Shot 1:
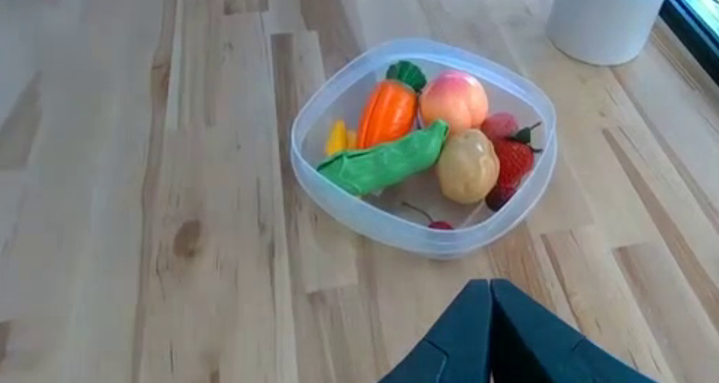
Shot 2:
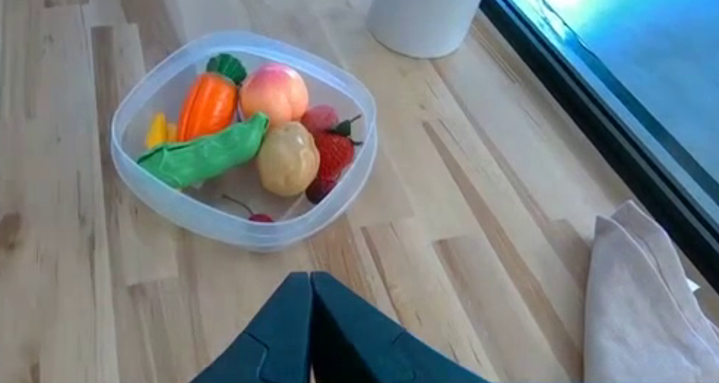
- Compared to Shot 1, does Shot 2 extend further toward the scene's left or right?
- Right.
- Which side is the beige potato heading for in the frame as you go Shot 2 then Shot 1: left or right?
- Right.
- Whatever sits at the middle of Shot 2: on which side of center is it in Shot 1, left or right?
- Right.
